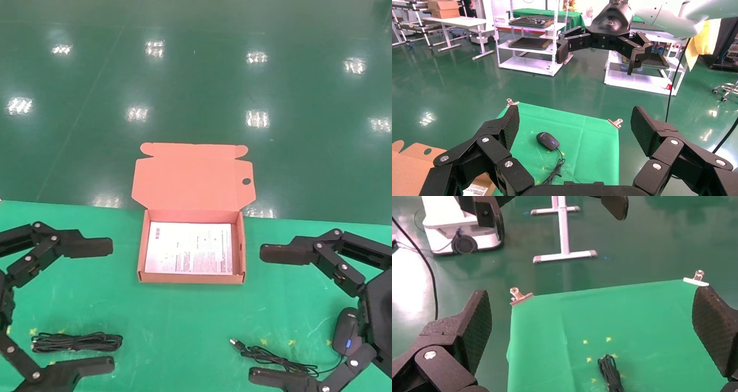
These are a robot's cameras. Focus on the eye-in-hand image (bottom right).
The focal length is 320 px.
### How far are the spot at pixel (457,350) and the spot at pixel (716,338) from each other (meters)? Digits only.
0.097

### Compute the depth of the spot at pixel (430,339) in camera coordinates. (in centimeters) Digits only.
11.0

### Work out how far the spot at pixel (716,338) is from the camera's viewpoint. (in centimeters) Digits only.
12.6

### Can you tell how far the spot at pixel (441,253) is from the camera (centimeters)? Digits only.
168.0

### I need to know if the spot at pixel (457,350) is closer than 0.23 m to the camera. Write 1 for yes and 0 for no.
1

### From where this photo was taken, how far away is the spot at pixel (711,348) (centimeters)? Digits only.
13.1

